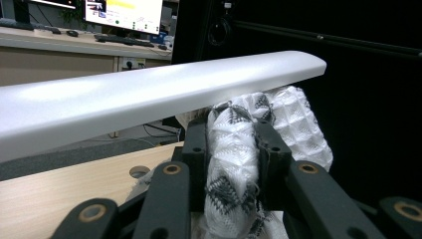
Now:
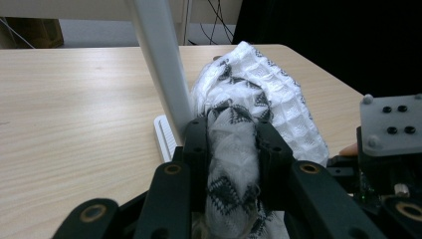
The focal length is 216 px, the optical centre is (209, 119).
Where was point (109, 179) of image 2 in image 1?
out of view
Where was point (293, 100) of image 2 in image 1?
moved
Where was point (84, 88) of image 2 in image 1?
out of view
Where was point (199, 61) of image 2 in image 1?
[114, 177]
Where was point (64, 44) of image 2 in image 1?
out of view
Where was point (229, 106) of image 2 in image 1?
moved
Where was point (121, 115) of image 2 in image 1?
out of view
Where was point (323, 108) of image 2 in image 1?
hidden
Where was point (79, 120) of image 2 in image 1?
out of view
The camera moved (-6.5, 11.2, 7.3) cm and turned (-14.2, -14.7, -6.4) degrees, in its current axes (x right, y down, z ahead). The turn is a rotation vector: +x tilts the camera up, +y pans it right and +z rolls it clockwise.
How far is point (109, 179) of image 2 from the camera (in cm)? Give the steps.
Same point in image 1: out of view, so can't triangulate
Estimated depth: about 22.0 cm
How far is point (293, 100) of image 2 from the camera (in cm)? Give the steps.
Same point in image 1: it moved, so can't triangulate
Estimated depth: about 11.5 cm
